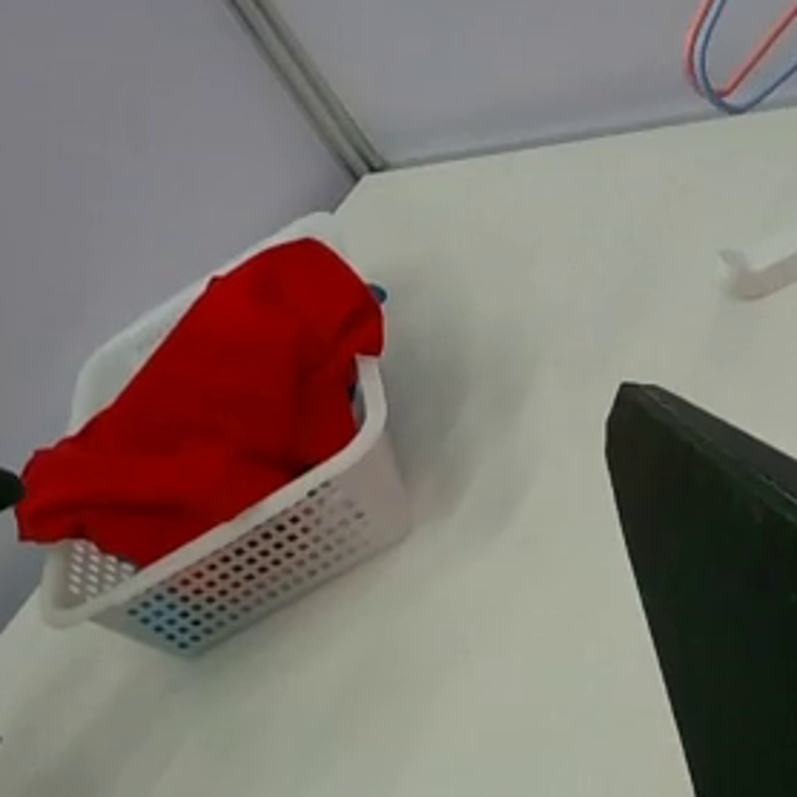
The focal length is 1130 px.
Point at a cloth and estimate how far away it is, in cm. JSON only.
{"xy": [239, 405], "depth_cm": 72.8}
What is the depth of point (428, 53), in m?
1.086
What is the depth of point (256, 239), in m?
1.183
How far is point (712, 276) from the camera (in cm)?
76.0
